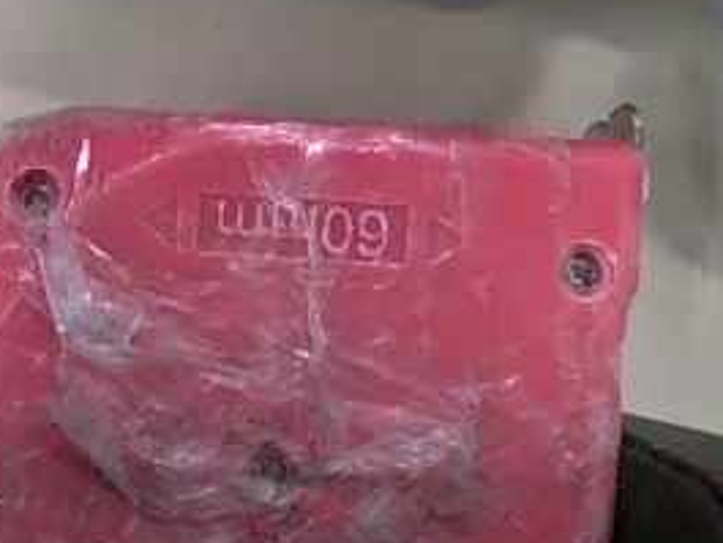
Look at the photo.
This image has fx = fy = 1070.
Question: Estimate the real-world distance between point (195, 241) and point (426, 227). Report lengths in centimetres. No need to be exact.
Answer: 2

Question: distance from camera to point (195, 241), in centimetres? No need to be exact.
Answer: 9

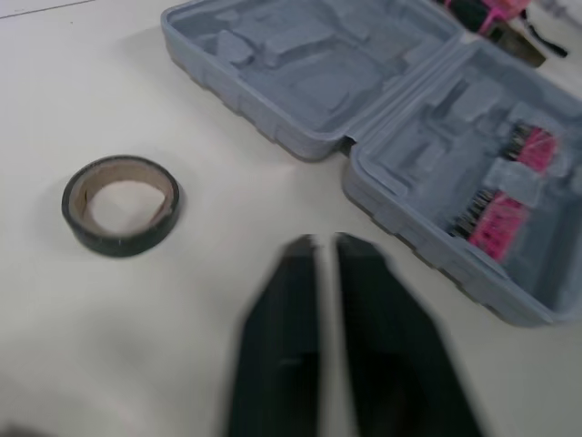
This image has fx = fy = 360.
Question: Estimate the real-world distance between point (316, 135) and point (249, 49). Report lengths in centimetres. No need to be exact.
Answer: 9

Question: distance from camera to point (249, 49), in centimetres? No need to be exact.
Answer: 22

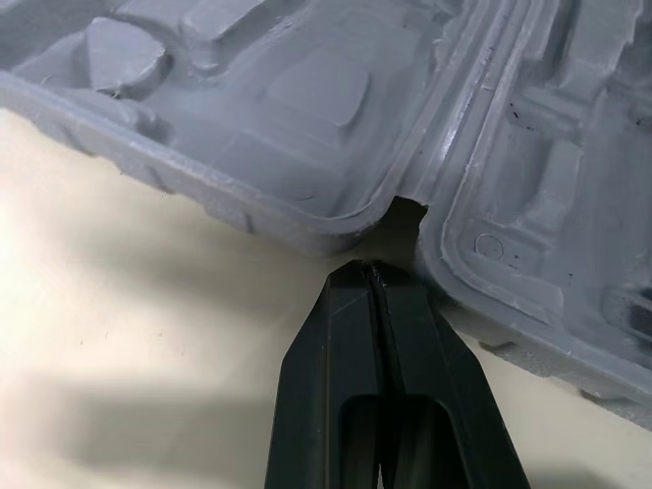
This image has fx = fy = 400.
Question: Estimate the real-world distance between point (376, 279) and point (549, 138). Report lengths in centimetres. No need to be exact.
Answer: 8

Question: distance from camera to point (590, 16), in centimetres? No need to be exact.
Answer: 13

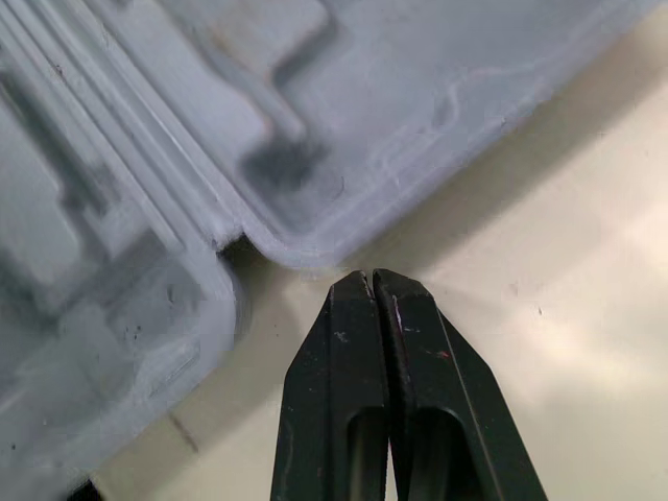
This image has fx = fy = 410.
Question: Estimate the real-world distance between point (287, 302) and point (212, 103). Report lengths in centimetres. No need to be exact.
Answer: 5

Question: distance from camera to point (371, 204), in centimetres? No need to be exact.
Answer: 8

